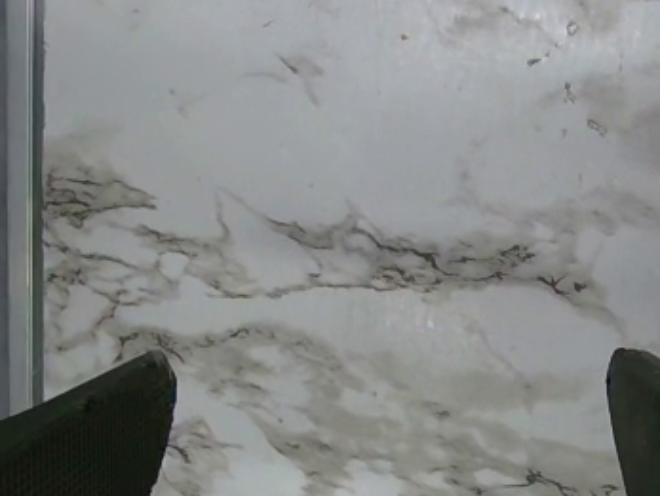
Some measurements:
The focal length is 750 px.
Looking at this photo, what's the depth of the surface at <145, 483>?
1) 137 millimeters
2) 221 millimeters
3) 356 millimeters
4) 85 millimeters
1) 137 millimeters

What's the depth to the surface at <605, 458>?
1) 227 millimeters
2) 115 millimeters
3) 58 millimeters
1) 227 millimeters

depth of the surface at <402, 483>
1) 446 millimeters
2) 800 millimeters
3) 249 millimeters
3) 249 millimeters

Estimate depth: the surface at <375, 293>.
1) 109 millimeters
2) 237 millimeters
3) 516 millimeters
2) 237 millimeters

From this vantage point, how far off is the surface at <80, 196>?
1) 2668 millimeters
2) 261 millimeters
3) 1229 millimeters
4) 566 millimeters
2) 261 millimeters

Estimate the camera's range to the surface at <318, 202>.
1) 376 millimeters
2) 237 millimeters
2) 237 millimeters

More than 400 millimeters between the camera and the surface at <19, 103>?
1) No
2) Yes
1) No

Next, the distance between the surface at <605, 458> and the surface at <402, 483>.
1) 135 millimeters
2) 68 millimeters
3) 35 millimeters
2) 68 millimeters

